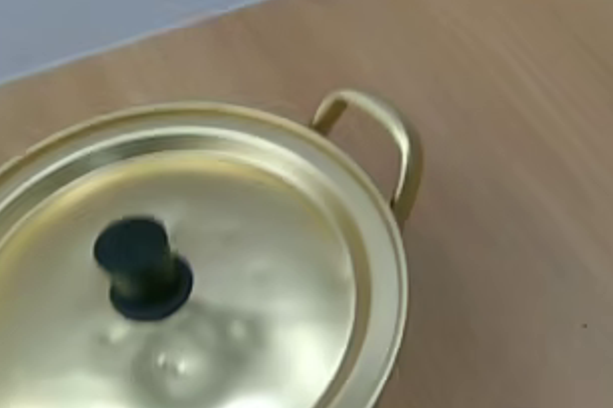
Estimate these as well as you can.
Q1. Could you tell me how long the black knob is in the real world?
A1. 33 millimetres

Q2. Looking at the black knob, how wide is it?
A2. 22 millimetres

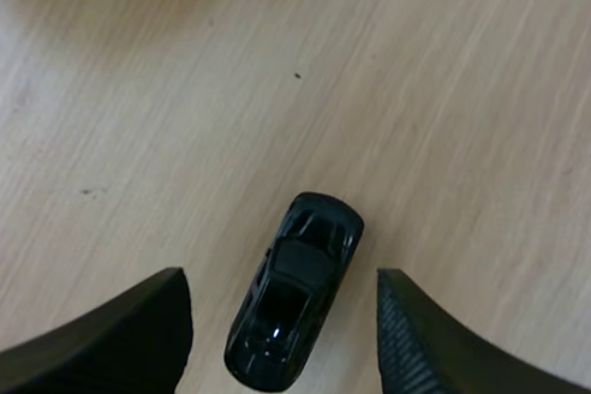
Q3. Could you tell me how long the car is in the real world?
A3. 66 millimetres

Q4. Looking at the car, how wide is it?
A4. 26 millimetres

